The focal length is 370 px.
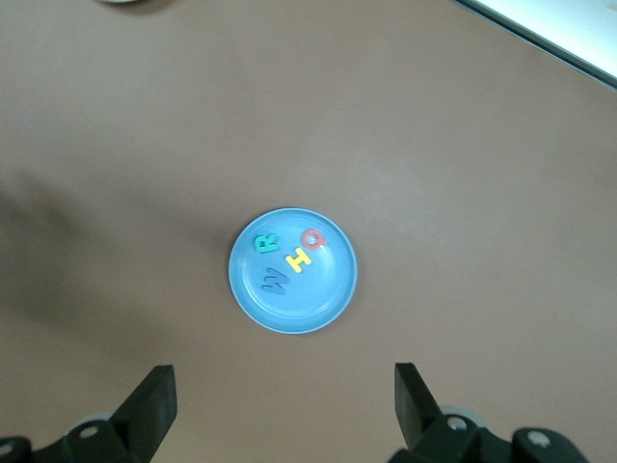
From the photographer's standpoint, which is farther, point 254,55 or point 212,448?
point 212,448

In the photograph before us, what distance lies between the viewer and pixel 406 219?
590 mm

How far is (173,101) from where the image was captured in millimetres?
581

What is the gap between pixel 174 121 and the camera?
0.584 meters

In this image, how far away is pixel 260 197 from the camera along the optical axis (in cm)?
59.1

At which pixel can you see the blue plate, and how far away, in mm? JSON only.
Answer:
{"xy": [318, 300], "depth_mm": 597}

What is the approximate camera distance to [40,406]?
62.9cm

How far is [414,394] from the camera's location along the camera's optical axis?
12.3cm

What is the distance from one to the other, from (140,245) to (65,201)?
0.461ft

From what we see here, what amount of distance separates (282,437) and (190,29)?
676 mm

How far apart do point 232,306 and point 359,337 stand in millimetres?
212

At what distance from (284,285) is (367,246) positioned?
146mm

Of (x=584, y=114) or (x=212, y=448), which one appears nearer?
(x=584, y=114)

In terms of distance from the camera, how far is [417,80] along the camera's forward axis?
1.876 ft

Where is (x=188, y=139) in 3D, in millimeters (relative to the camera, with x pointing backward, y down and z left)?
(-586, -147, 192)

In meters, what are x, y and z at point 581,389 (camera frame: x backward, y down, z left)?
(-0.609, 0.257, -0.447)

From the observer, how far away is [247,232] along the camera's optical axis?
1.893 ft
